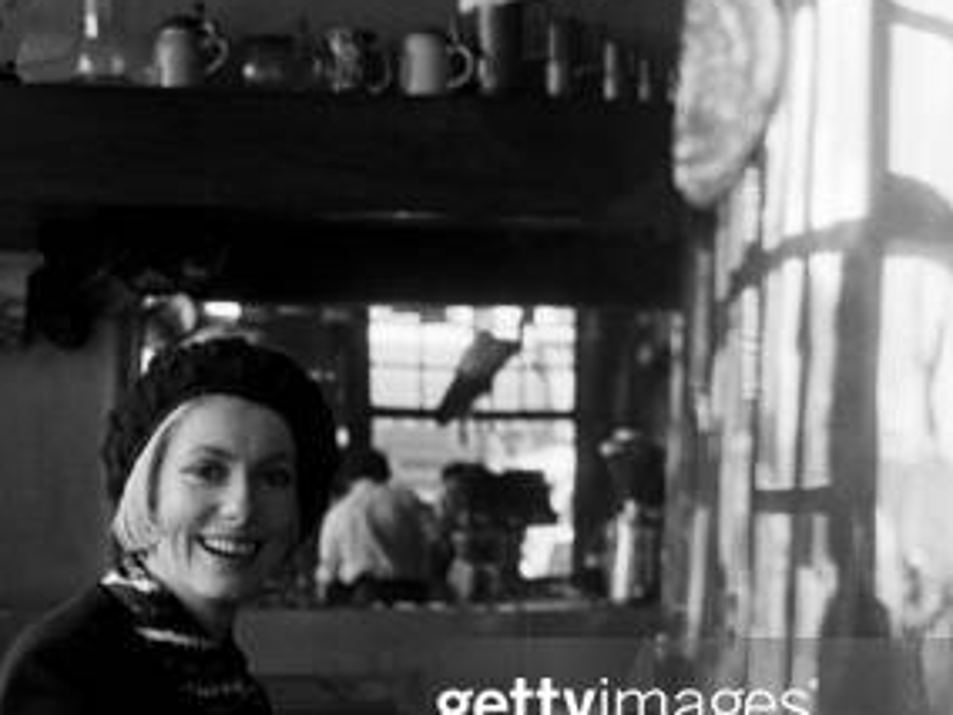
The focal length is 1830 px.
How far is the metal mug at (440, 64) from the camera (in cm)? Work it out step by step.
Edge pixels: (396, 64), (475, 64)
Real size ≈ 11.6 cm
Apparent size = 475 - 396 = 79 px
Distance = focal length * real size / apparent size = 1830 * 11.6 / 79 = 268.7 cm
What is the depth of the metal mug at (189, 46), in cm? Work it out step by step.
Edge pixels: (151, 51), (228, 51)
Real size ≈ 11.0 cm
Apparent size = 228 - 151 = 77 px
Distance = focal length * real size / apparent size = 1830 * 11.0 / 77 = 261.4 cm
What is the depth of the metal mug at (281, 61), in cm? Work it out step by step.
Edge pixels: (240, 62), (314, 62)
Real size ≈ 11.3 cm
Apparent size = 314 - 240 = 74 px
Distance = focal length * real size / apparent size = 1830 * 11.3 / 74 = 279.4 cm
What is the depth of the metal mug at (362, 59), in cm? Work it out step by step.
Edge pixels: (323, 59), (393, 60)
Real size ≈ 10.8 cm
Apparent size = sqrt((393 - 323)^2 + (60 - 59)^2) = 70 px
Distance = focal length * real size / apparent size = 1830 * 10.8 / 70 = 282.3 cm
